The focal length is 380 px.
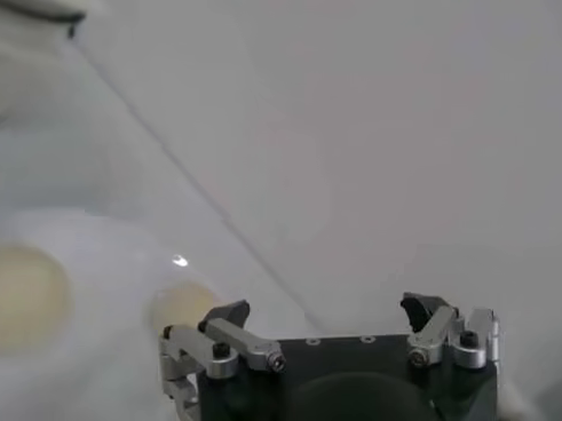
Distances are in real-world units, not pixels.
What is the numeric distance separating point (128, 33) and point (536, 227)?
683mm

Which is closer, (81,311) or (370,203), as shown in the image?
(81,311)

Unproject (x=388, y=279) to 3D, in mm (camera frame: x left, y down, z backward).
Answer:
(-179, 115, -614)

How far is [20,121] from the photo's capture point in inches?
19.56

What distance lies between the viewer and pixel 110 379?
1.073 feet

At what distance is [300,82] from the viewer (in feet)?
1.869

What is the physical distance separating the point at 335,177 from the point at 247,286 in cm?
21.7

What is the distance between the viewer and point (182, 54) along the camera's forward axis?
24.02 inches

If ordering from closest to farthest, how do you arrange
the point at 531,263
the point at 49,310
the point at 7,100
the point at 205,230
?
1. the point at 49,310
2. the point at 7,100
3. the point at 531,263
4. the point at 205,230

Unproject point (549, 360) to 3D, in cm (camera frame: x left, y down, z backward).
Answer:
(-40.6, 22.7, -53.3)

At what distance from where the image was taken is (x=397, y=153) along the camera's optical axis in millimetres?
552

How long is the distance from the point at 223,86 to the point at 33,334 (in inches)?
16.97

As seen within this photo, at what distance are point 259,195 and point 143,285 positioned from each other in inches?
10.42

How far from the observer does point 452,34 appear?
0.470m

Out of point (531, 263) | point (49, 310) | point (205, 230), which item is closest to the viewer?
point (49, 310)

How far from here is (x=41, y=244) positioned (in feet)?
1.232

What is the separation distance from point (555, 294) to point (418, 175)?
0.260 meters

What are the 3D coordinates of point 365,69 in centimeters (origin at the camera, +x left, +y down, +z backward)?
(-12.2, -20.2, -53.5)

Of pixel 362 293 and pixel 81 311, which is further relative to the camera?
pixel 362 293

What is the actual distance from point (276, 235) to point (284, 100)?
0.223 m

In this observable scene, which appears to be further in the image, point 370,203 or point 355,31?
point 370,203

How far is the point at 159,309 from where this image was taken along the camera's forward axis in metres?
0.421

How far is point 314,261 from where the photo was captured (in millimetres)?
646
